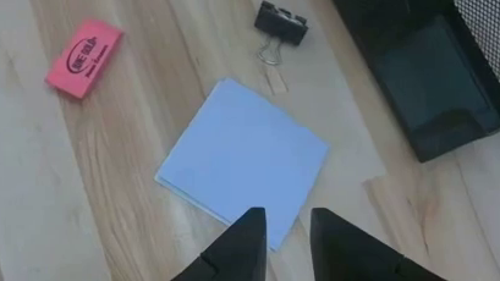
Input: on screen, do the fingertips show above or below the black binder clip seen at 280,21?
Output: The fingertips appear below the black binder clip seen at 280,21 in the picture.
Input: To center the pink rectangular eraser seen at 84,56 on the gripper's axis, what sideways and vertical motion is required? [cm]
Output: To line the gripper up with the pink rectangular eraser seen at 84,56 in its own frame, it should move 10.0 cm to the left and 2.9 cm up.
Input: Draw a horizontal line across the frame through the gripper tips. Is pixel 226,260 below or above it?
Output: In the frame, pixel 226,260 is below the gripper tips.
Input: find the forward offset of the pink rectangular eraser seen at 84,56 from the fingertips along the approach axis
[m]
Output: Estimated 0.121 m.
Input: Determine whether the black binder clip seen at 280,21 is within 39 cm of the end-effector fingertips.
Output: yes
